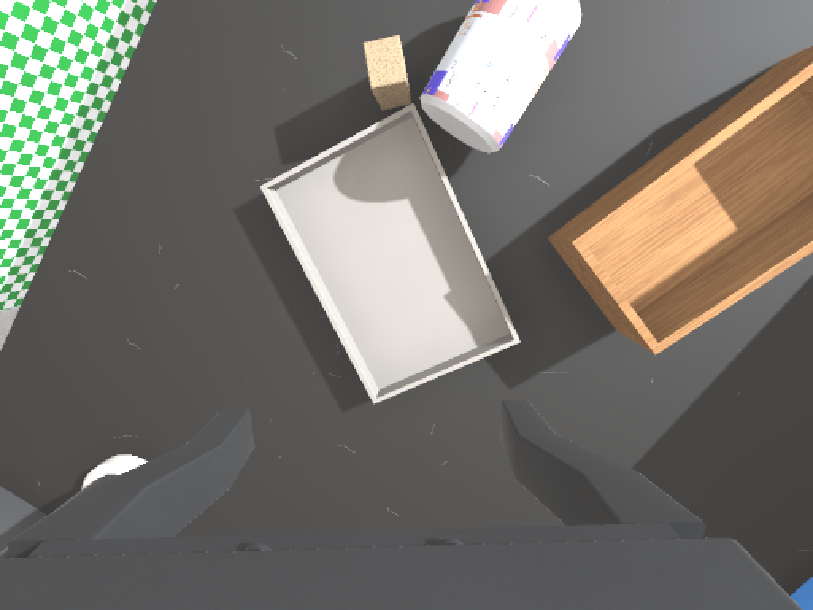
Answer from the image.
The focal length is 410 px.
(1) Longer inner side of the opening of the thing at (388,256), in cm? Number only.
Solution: 21.4
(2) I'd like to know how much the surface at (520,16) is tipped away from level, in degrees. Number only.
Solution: 1
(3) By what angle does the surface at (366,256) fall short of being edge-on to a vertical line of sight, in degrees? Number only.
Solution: 90
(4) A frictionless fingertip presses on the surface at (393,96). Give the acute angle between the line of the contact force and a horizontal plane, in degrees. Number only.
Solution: 0
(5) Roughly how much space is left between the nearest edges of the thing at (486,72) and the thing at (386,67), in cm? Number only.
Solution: 1.0
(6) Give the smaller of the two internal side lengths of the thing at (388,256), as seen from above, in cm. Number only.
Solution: 14.0
